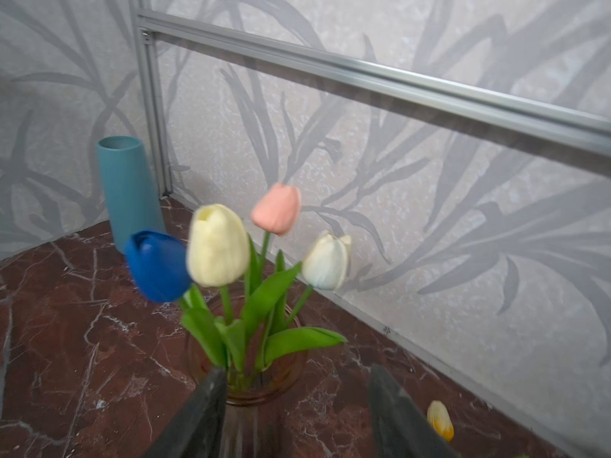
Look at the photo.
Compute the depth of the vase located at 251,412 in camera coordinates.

Approx. 22.1 cm.

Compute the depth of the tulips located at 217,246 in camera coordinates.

Approx. 13.7 cm.

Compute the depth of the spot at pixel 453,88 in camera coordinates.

Approx. 31.2 cm.

